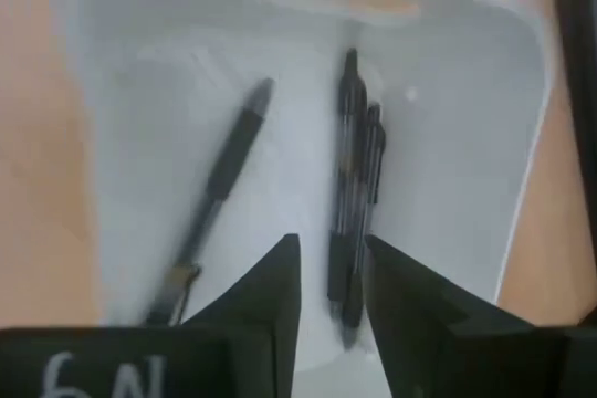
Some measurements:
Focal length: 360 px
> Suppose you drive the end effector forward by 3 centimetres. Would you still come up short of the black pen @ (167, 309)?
Yes
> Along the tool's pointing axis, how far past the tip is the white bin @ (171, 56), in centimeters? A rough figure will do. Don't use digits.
Six centimetres
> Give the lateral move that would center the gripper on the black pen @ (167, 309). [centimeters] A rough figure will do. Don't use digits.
Seven centimetres to the left
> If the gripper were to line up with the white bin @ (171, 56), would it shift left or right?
Left
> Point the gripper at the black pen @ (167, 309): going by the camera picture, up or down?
Down
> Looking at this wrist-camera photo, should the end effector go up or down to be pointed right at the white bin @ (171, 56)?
Up
